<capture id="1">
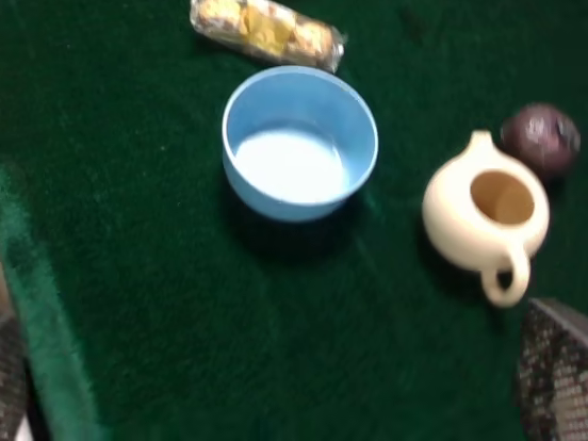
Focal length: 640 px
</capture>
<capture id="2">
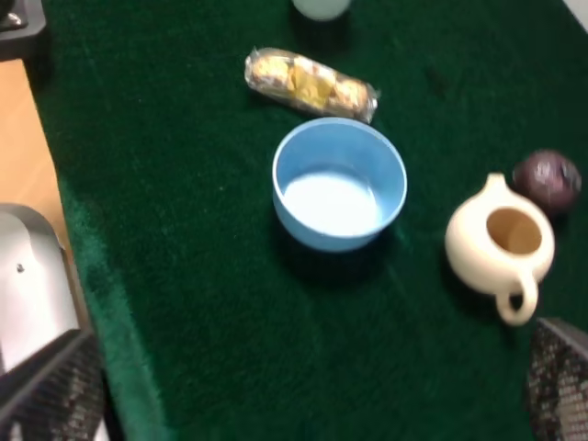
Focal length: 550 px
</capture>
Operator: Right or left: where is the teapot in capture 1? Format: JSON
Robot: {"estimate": "right"}
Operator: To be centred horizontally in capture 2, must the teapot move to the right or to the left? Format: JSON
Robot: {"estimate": "left"}
